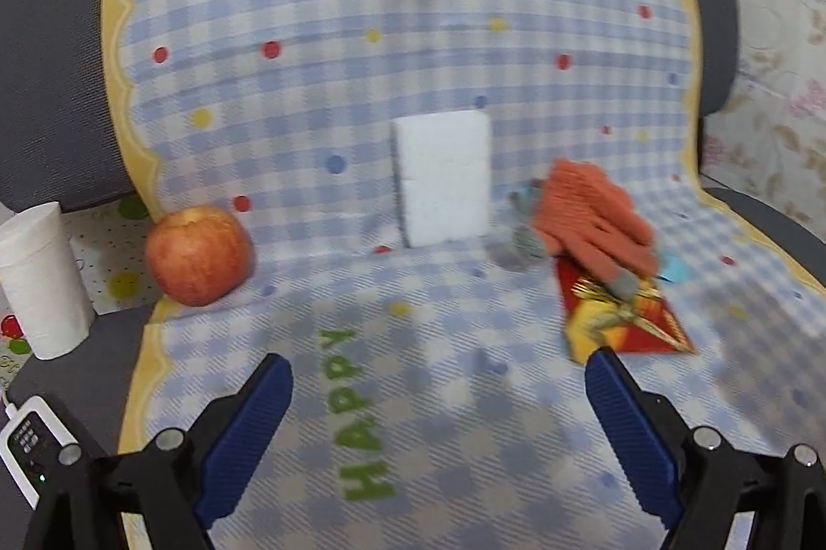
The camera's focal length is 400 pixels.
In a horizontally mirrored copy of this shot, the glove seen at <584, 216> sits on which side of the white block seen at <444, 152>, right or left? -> Left
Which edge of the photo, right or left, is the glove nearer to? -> Right
